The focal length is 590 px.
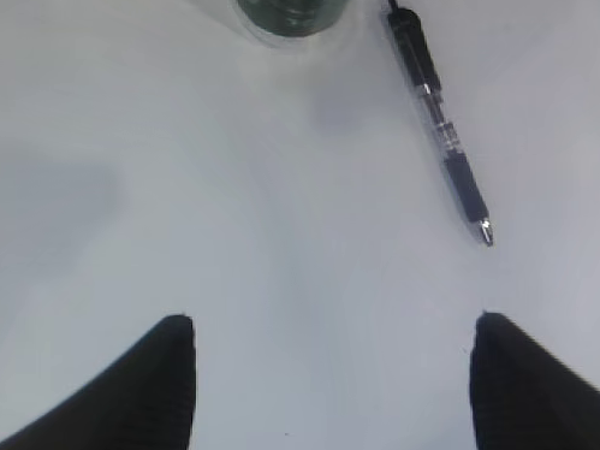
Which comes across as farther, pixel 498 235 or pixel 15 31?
pixel 498 235

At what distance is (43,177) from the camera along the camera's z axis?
29.2 centimetres

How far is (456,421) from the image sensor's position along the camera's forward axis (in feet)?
1.04

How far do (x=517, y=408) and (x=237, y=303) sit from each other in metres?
0.22

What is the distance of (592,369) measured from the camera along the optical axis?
0.33 metres

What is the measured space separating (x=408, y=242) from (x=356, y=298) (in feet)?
0.13

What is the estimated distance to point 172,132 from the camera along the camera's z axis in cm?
30.0

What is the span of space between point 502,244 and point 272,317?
131mm

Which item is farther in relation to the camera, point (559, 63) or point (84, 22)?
point (559, 63)

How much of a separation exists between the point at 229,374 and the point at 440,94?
0.603 ft

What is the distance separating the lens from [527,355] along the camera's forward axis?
0.321 feet

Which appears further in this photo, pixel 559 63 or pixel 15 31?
pixel 559 63

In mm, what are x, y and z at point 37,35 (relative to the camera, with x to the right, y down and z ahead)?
(-128, -93, 293)

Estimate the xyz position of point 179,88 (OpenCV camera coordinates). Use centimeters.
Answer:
(-6.1, -6.9, 30.1)

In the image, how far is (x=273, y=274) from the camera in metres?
0.30

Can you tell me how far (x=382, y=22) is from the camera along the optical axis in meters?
0.31

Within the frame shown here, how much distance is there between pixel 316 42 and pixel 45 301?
18.7cm

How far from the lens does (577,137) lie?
32.8 centimetres

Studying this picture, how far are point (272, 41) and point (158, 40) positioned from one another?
0.190 feet

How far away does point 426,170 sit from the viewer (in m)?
0.32

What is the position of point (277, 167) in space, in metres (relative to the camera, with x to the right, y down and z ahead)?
(-0.012, -0.030, 0.306)
